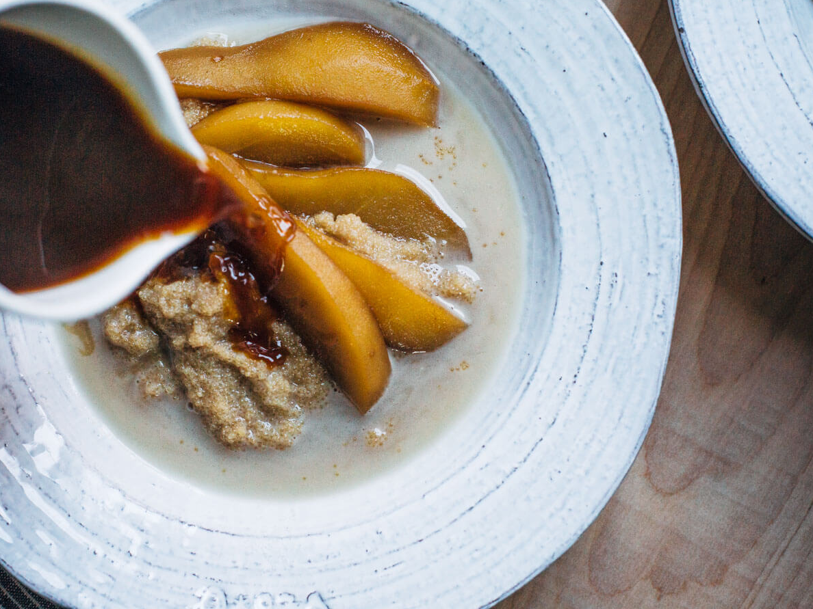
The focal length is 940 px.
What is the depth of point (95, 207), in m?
0.228
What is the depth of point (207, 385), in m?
0.274
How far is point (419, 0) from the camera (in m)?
0.276
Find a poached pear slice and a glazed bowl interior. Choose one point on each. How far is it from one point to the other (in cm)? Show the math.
Poached pear slice: pixel (314, 71), depth ≈ 27.5 cm
Glazed bowl interior: pixel (427, 378), depth ≈ 28.8 cm
Difference in the image plane ≈ 9.7 cm
Depth difference = 28.8 - 27.5 = 1.3 cm
Total distance = √(difference in the image plane² + depth difference²) = √(9.7² + 1.3²) = 9.8 cm
